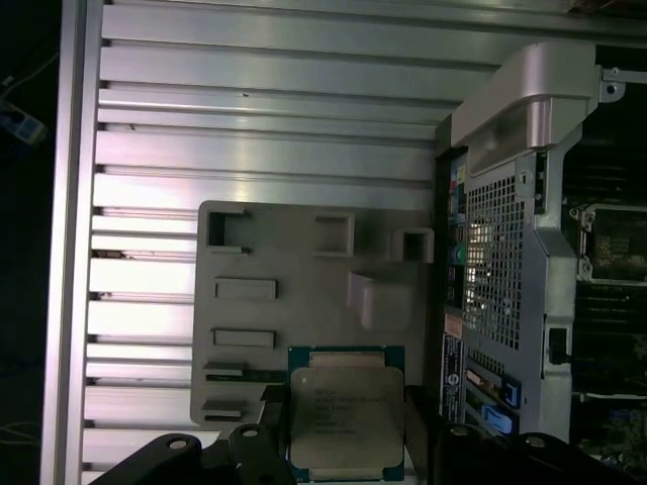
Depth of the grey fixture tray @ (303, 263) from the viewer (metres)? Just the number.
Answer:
0.370
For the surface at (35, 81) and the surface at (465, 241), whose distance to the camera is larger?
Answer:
surface at (35, 81)
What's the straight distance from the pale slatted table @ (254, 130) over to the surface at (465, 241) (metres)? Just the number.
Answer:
0.216
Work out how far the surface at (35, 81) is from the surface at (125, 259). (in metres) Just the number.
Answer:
1.108
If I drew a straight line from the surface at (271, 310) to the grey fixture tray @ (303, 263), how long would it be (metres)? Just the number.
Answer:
0.053
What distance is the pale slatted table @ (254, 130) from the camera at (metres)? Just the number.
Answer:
0.375
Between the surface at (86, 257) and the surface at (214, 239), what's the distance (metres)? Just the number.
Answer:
0.128
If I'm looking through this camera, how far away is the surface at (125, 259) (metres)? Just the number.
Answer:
0.369
